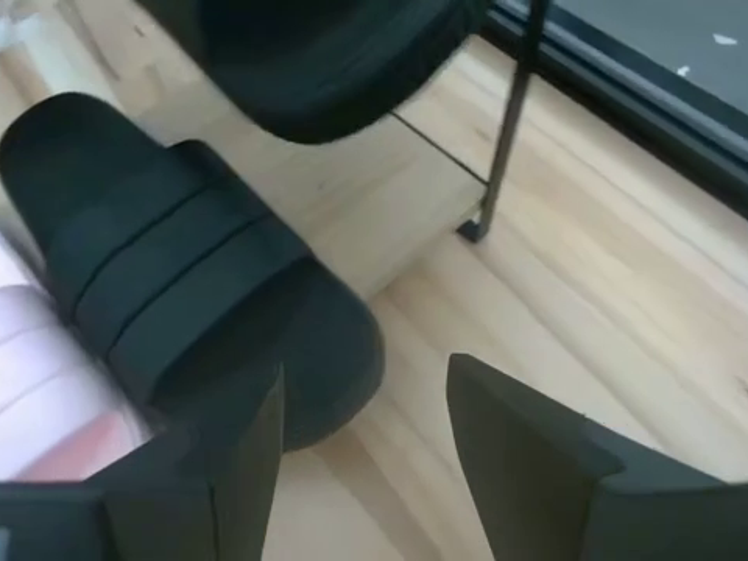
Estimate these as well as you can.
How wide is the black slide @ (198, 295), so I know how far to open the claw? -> 8.8 centimetres
